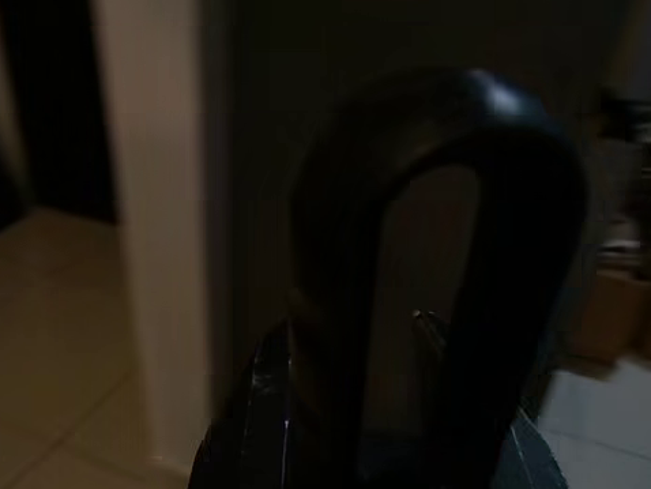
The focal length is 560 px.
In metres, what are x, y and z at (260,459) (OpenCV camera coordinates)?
(-0.008, 0.027, 0.069)

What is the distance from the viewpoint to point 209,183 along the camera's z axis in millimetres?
838

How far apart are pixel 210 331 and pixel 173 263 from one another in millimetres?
135

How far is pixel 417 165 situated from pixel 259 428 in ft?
0.131

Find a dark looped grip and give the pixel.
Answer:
(456, 267)

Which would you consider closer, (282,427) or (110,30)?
(282,427)

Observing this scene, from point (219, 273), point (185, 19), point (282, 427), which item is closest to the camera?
point (282, 427)

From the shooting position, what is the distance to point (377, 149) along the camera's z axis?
0.209ft

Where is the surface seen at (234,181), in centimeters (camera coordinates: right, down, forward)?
(-14.5, -10.0, 89.1)

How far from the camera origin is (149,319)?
965 millimetres

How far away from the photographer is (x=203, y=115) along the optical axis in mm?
791

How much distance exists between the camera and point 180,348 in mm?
965

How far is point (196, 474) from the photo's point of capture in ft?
0.230

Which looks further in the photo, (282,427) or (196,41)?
(196,41)

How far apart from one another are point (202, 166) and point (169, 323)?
298 millimetres

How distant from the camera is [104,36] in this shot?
77.2cm

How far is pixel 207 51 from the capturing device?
2.507 feet

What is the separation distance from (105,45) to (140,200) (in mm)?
229
